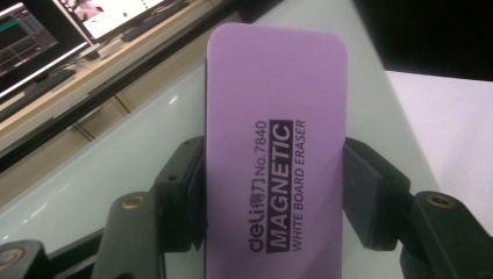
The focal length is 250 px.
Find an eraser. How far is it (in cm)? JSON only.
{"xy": [278, 66], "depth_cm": 8.0}
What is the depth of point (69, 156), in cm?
119.2
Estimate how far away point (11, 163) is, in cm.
81.3
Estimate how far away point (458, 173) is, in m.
0.310
